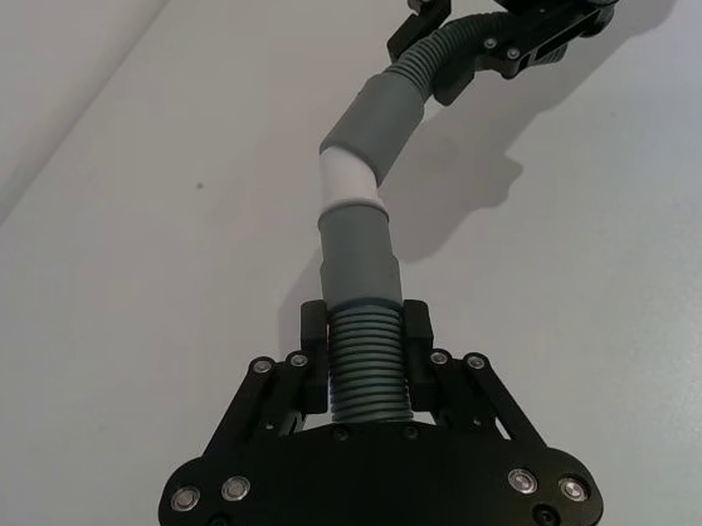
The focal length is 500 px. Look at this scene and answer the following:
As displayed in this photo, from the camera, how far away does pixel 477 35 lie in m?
0.18

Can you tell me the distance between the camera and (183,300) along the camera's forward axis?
26.9cm

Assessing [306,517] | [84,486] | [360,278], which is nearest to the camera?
[306,517]

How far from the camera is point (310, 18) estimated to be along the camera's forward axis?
42.7 centimetres

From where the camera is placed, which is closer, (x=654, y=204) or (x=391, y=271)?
(x=391, y=271)

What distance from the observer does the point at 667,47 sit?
1.001ft

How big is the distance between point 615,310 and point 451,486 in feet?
0.55

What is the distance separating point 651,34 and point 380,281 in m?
0.29

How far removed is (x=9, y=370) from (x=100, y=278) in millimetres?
65

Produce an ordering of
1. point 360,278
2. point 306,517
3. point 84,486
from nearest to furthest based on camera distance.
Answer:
point 306,517
point 360,278
point 84,486

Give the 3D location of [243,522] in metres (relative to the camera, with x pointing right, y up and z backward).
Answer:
(-0.020, -0.048, -0.092)

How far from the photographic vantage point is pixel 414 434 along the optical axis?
0.366 feet

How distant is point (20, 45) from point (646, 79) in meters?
0.45

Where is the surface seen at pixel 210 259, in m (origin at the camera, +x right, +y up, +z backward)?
(-0.080, 0.002, -0.284)

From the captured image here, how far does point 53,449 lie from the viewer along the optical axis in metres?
0.23

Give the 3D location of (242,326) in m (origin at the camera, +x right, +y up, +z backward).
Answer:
(-0.056, -0.033, -0.255)

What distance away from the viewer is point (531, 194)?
10.80 inches

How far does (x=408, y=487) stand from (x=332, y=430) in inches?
0.84

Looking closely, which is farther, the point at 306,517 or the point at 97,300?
the point at 97,300

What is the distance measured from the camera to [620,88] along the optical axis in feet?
0.98

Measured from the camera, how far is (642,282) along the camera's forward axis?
0.771ft

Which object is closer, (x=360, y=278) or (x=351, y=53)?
(x=360, y=278)

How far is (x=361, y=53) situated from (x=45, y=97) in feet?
0.85
